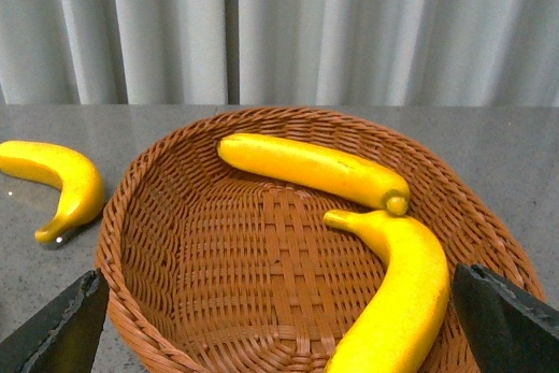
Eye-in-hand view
(1) Seen from my wrist camera, is the wicker basket near [238, 293] above or below my line, and how far in cm? Tell me briefly.
Solution: About 14.5 cm down.
(2) Where is the wicker basket near [238, 293] left-right relative to the gripper fingers, and how far in cm? Tell me briefly.
Solution: That's 0.5 cm to the left.
